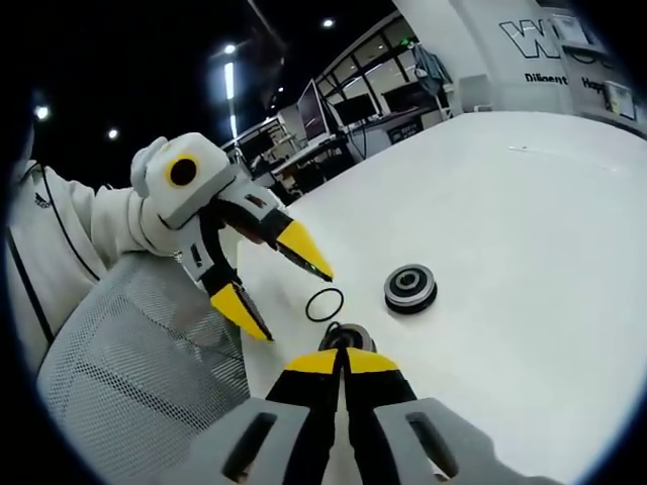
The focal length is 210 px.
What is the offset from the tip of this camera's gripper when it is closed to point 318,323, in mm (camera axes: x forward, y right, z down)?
(72, -17, 11)

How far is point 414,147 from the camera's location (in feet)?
1.824

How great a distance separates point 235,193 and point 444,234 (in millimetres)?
213

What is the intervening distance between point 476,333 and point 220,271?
18.6 centimetres

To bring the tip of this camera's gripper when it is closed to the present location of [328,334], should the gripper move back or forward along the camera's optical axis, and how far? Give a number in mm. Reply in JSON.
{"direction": "forward", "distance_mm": 30}

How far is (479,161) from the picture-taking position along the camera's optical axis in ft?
0.996

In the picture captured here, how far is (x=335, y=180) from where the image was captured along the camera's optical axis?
2.023 ft

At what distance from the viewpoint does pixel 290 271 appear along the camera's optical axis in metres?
0.305

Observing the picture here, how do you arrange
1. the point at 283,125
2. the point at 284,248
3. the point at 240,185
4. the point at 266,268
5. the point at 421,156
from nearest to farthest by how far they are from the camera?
the point at 284,248
the point at 240,185
the point at 266,268
the point at 421,156
the point at 283,125

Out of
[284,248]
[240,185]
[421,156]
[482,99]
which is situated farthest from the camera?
[482,99]

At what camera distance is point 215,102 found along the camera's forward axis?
9.552ft

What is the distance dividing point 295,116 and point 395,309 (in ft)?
19.672

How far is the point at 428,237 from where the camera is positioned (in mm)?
221

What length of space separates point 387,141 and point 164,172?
7.101 feet

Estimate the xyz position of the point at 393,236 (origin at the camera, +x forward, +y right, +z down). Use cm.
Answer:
(25.3, 7.4, -1.4)

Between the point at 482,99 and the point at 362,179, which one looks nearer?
the point at 362,179

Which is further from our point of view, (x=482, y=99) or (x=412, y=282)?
(x=482, y=99)

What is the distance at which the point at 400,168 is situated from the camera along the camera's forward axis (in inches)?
17.65

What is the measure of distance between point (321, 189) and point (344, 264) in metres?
0.387

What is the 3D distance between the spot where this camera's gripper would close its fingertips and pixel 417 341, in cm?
5.9

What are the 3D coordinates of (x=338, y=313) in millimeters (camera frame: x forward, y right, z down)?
(197, 5, 62)

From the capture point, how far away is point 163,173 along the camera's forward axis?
0.118 m

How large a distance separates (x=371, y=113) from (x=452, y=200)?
2807mm

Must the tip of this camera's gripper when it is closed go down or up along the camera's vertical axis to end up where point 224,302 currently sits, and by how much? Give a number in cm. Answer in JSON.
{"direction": "up", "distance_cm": 2.5}

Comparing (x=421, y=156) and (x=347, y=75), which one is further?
(x=347, y=75)

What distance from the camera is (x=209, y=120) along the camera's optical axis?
11.241ft

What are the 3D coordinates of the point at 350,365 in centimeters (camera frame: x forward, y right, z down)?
(8.9, 0.8, 5.5)
